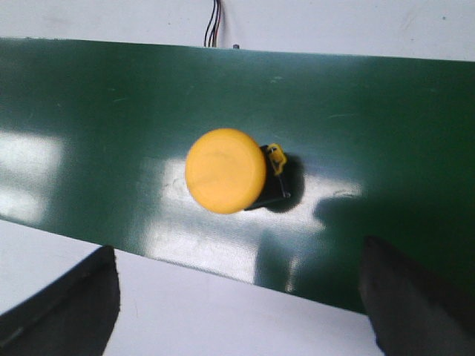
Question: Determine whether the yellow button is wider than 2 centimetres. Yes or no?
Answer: Yes.

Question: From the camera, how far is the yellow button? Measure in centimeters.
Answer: The yellow button sits about 15.7 centimetres away.

